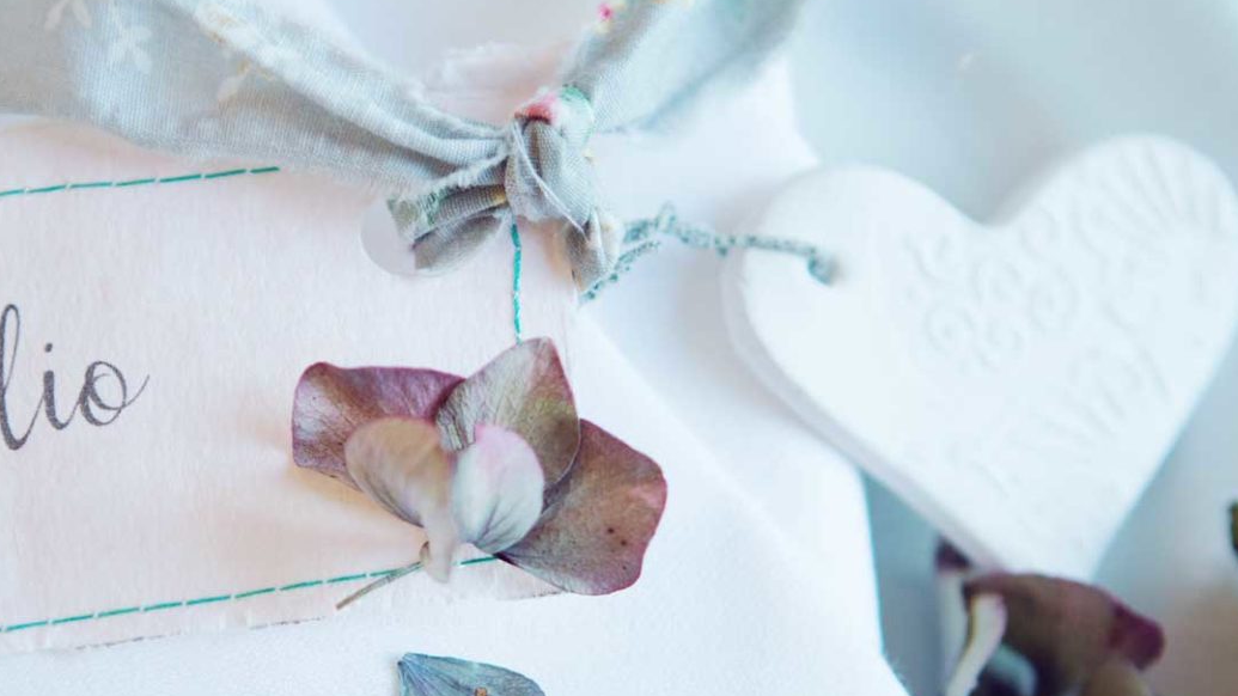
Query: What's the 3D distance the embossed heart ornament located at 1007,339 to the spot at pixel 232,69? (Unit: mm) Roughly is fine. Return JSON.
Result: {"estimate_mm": 110}
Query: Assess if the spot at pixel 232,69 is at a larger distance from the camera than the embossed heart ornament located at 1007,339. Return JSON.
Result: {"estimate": false}
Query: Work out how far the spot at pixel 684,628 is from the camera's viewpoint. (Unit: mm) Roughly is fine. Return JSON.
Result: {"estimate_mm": 208}
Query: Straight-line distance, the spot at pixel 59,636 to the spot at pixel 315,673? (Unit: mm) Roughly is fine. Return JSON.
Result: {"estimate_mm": 29}
